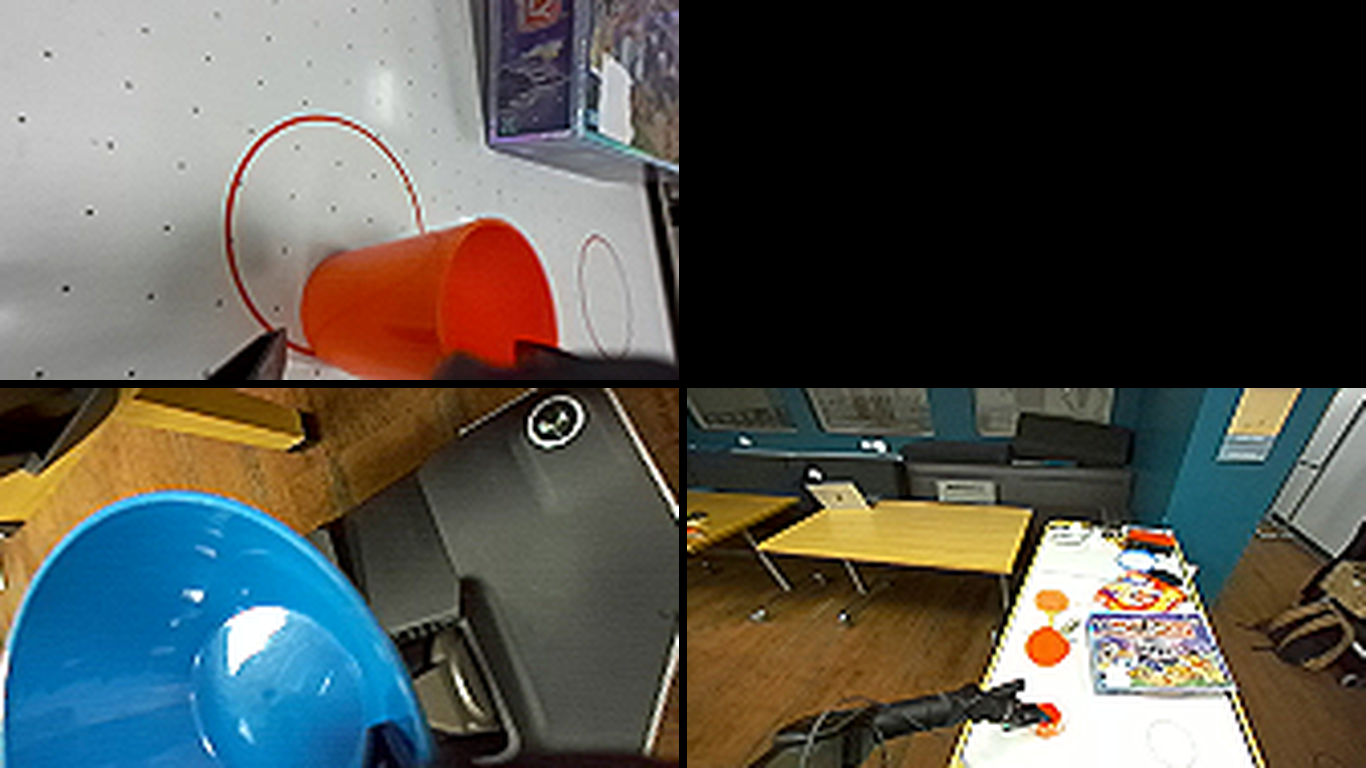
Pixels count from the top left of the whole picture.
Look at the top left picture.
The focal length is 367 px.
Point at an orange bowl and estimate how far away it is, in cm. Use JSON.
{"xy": [434, 304], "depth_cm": 9.8}
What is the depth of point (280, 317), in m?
0.153
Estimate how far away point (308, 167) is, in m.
0.175
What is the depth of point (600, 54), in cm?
24.3
